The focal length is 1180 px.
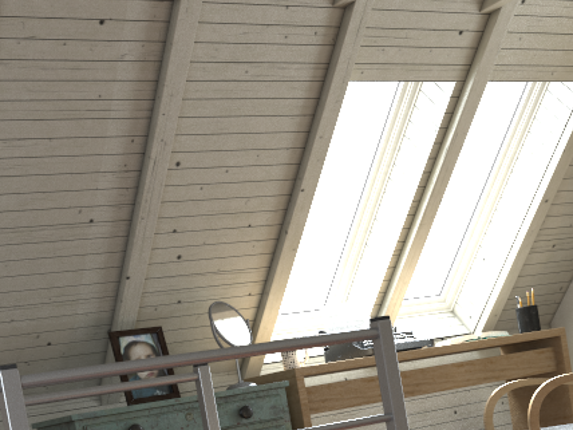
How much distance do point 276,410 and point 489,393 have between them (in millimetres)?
1567

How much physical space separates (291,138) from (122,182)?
1.99ft

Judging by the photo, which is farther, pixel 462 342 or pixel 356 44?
pixel 462 342

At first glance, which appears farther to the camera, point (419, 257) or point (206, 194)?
point (419, 257)

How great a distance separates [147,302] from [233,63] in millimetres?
905

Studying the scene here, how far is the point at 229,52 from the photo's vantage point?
378 centimetres

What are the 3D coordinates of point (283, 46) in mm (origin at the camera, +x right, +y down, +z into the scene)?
(-9, -510, 3870)

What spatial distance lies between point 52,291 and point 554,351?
2097 mm

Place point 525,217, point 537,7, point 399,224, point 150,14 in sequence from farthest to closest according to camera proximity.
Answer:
1. point 525,217
2. point 399,224
3. point 537,7
4. point 150,14

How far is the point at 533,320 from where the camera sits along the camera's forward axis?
483 cm

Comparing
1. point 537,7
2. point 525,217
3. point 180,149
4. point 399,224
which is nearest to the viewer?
point 180,149

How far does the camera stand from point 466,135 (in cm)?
445

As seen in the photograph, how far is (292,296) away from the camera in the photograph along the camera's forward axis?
16.2 ft

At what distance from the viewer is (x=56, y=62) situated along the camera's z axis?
3.51 metres

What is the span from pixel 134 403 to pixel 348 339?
177 centimetres

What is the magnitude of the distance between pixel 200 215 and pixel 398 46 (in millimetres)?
861

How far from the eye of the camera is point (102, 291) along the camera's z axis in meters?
4.06

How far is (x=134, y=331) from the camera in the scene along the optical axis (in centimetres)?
403

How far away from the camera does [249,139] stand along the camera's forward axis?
13.2 ft

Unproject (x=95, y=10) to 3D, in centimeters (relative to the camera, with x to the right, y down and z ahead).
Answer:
(-53, -55, 348)

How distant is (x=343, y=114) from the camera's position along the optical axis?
14.8 ft

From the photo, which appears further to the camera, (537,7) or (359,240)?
(359,240)

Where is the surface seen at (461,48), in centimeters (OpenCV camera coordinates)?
(60, -56, 425)
